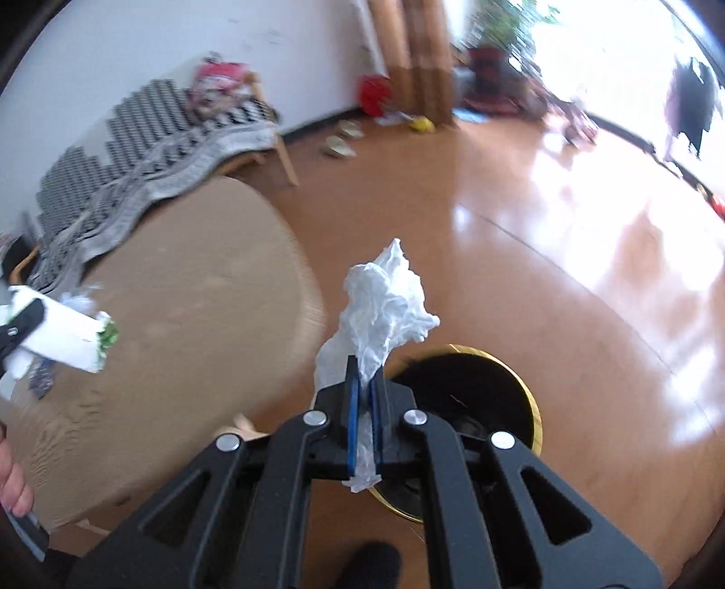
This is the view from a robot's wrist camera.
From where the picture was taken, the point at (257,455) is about 6.4cm away.
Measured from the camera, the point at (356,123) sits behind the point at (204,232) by 148.0cm.
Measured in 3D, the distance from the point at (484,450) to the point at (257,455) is 6.5cm.
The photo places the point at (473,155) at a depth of 124.0cm.
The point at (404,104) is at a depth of 166.7cm.
